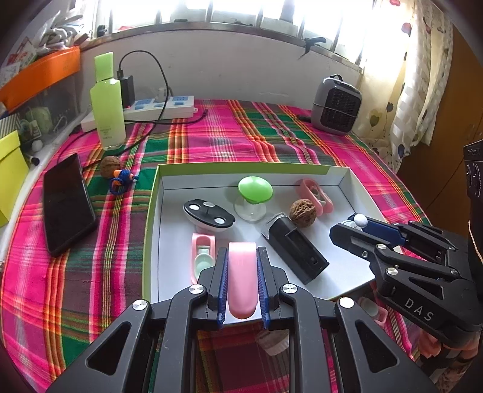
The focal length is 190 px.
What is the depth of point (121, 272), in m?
0.13
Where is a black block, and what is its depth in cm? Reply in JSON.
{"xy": [294, 248], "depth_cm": 14.7}
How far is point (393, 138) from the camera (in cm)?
43.9
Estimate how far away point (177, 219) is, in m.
0.17
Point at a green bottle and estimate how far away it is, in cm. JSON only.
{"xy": [107, 103], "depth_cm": 18.1}
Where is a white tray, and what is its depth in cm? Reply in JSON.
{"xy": [241, 168], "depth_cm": 19.3}
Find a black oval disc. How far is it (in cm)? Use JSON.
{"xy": [208, 212], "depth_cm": 16.1}
